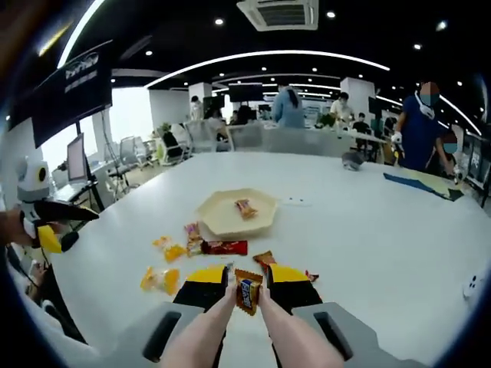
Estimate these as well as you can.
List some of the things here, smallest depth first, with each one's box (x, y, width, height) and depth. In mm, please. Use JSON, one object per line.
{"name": "yellow wrapped candy", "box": [140, 267, 40, 28], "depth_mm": 228}
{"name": "orange brown wrapped candy", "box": [253, 251, 24, 23], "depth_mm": 283}
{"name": "red candy bar", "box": [201, 241, 47, 14], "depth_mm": 317}
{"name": "orange brown wrapped candy", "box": [235, 199, 22, 20], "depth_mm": 413}
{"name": "cream octagonal plate", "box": [196, 189, 81, 49], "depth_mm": 440}
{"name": "gray office chair", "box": [226, 123, 39, 29], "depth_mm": 1852}
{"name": "gray office chair", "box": [184, 120, 34, 33], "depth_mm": 2068}
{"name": "black television screen", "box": [229, 84, 35, 18], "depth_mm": 2479}
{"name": "black television screen", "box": [203, 95, 22, 18], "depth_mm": 3400}

